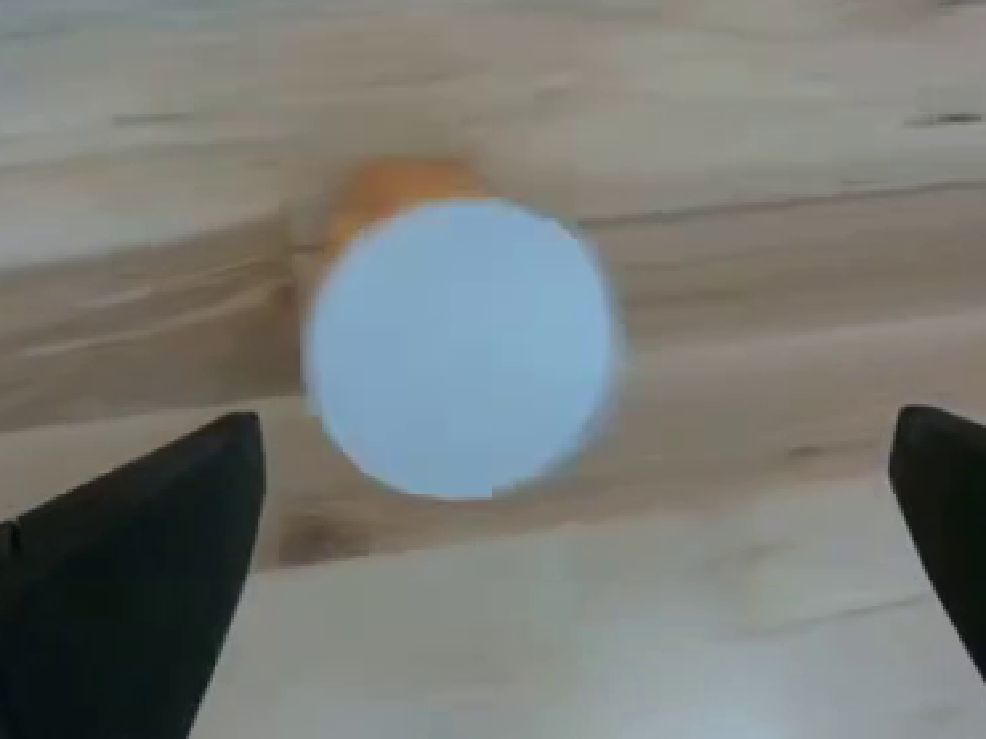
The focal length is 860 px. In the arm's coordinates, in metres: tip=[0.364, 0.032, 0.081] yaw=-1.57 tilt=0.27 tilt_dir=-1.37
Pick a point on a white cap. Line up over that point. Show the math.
White cap: at (466, 322)
Going straight down, the gripper lands at: (531, 388)
Error right in the picture ≈ -0.010 m
Error up in the picture ≈ 0.011 m
Picture right, in the arm's axes = (cos(yaw), sin(yaw)) = (cos(-1.57), sin(-1.57)) = (0.001, -1.000)
Picture up, in the arm's axes = (-sin(yaw), cos(yaw)) = (1.000, 0.001)
Move = error right · picture right + error up · picture up = -0.010 · (0.001, -1.000) + 0.011 · (1.000, 0.001) = (0.011, 0.010) m
New position = tip + move = (0.364, 0.032) + (0.011, 0.010) = (0.375, 0.042) m
Distance to move = √(0.011² + 0.010²) = 0.015 m
Lined up already (within 0.02 m)? 0.015 < 0.02, so yes
